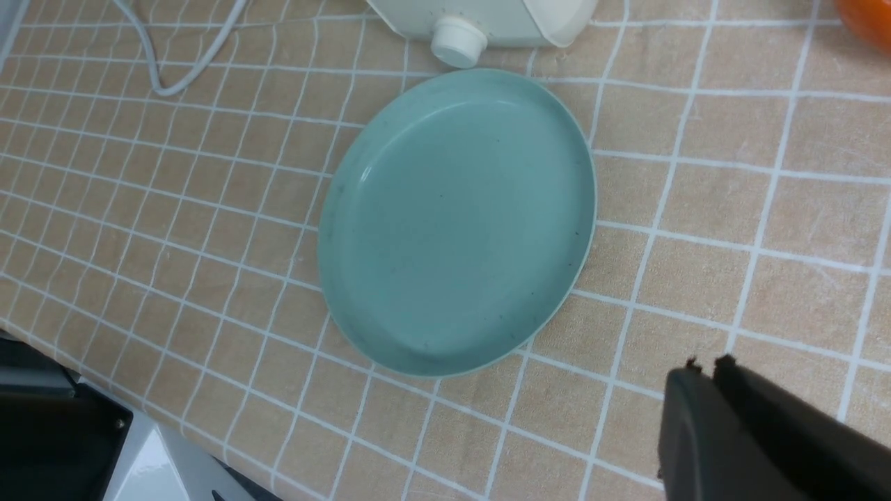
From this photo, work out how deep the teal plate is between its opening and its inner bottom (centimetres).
1.6
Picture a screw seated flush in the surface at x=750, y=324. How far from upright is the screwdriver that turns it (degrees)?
0
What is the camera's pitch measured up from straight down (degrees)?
34
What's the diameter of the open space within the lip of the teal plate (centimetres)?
17.9
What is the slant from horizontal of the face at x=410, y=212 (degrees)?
1
